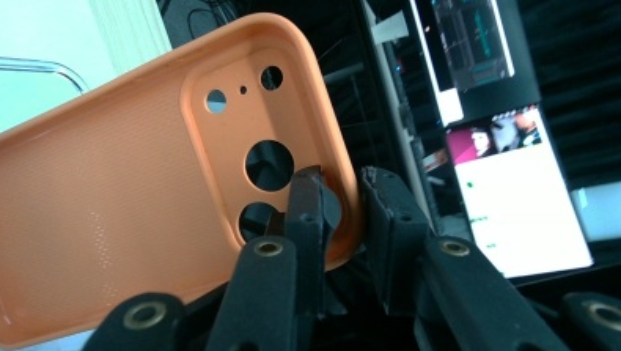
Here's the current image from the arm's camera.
How far into the scene is the point at [606, 62], counting from the camera? I need it in cm. -> about 149.3 centimeters
How far into the scene is the point at [607, 123], counting from the camera? I need it in cm. -> about 152.7 centimeters
How far into the scene is the point at [604, 227], counting from the camera? I need it in cm. -> about 158.8 centimeters
How far into the scene is the point at [62, 302], counting from the camera? I need it in cm. -> about 15.9 centimeters
